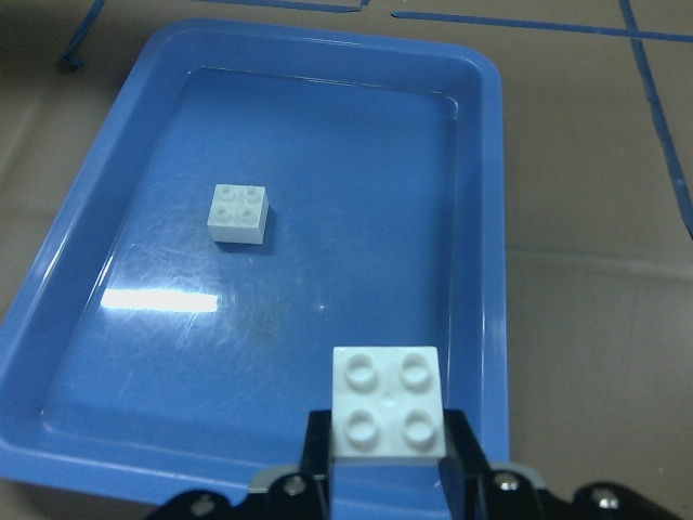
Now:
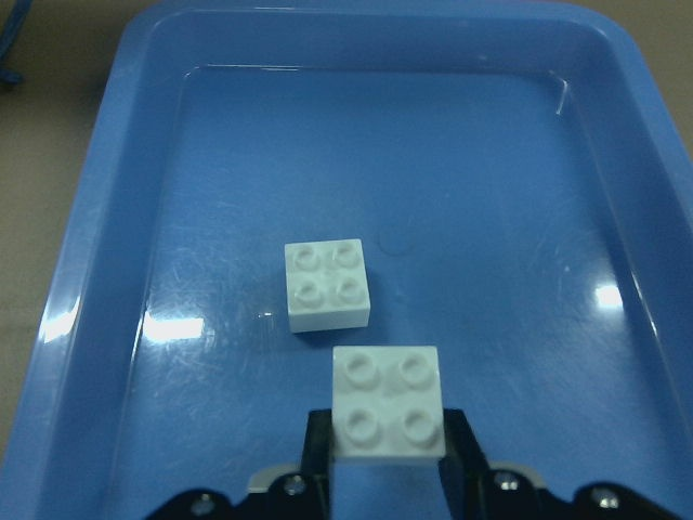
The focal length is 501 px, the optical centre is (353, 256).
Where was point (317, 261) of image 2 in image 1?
[233, 196]
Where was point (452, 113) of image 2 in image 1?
[366, 117]
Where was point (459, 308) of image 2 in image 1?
[326, 242]
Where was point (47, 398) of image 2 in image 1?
[55, 245]
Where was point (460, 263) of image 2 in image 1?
[336, 215]
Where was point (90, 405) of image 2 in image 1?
[80, 258]
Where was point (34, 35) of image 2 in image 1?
[96, 34]
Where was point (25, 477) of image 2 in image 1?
[35, 281]
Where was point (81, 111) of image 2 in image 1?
[116, 89]
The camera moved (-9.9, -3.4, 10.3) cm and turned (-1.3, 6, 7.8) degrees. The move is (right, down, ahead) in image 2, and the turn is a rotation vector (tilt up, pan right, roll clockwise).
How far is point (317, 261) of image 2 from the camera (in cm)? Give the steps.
Match in image 1: (233, 196)
Lens distortion: small
With the camera's turn undone = (233, 196) rotated by (1.3, -6, -7.8) degrees = (167, 203)
Disparity in x = 167 - 317 = -150 px
Pixels from centre = 167 - 353 = -186 px
Depth = (focal length · move right - pixels from centre · move ahead) / disparity = (501 · (-9.9) - (-186) · 10.3) / (-150) = (-4959.9 - (-1915.8)) / (-150) = -3044.1 / (-150) = 20.3 cm
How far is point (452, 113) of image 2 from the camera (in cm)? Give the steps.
Match in image 1: (366, 117)
Lens distortion: small
With the camera's turn undone = (366, 117) rotated by (1.3, -6, -7.8) degrees = (293, 107)
Disparity in x = 293 - 452 = -159 px
Pixels from centre = 293 - 353 = -60 px
Depth = (focal length · move right - pixels from centre · move ahead) / disparity = (501 · (-9.9) - (-60) · 10.3) / (-159) = (-4959.9 - (-618)) / (-159) = -4341.9 / (-159) = 27.3 cm
